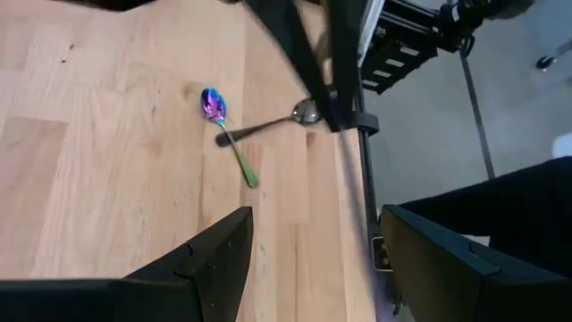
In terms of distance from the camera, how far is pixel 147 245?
297mm

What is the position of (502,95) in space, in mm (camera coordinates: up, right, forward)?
(541, 1688, 2255)

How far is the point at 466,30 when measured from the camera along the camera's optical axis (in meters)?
0.574

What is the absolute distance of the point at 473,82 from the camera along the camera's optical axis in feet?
7.053

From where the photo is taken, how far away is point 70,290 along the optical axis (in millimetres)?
35

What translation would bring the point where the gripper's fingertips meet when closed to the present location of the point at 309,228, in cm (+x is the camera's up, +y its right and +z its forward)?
(-6.4, 1.7, 26.3)

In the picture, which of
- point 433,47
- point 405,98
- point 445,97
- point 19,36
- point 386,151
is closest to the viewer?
point 19,36

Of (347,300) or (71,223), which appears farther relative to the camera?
(347,300)

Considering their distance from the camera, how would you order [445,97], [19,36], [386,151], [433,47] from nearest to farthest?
[19,36], [433,47], [386,151], [445,97]

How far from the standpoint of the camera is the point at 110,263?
0.279 m

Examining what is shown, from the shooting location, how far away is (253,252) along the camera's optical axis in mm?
336

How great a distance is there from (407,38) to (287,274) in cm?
51.4

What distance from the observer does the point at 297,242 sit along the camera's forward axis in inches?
14.19

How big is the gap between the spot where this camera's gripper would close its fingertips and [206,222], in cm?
24.4

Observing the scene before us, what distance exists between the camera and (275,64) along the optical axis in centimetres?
43.1

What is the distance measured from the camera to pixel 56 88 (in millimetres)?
306

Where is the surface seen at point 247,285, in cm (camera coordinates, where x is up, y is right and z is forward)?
(-13.6, -4.6, 32.2)

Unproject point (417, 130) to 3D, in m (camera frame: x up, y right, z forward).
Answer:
(0.206, 0.788, 1.757)

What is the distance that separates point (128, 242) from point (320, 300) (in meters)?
0.226

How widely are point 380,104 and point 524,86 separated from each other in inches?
65.44

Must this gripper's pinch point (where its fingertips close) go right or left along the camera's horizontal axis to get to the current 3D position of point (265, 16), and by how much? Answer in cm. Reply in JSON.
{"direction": "left", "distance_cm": 1.8}

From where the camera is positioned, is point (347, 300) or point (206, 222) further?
point (347, 300)

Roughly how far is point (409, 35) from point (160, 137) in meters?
0.515

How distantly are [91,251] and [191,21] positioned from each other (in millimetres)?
310

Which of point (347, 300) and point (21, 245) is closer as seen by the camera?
point (21, 245)

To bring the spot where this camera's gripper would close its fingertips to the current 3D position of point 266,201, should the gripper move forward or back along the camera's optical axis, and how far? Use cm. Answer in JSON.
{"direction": "forward", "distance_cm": 25.2}

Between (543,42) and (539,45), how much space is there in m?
0.096
